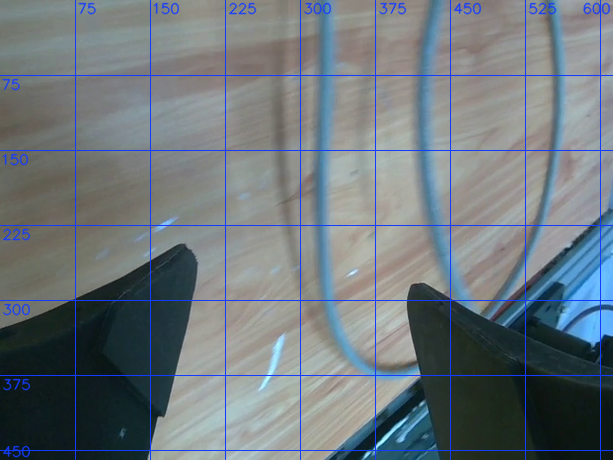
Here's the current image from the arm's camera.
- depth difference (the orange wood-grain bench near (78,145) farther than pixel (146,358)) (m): 0.036
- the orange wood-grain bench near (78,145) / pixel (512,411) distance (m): 0.148
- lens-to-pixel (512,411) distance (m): 0.076
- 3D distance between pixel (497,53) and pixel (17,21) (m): 0.287
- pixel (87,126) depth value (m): 0.141
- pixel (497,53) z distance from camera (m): 0.293
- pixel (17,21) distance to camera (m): 0.122
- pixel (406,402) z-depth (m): 0.349
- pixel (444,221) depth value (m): 0.309
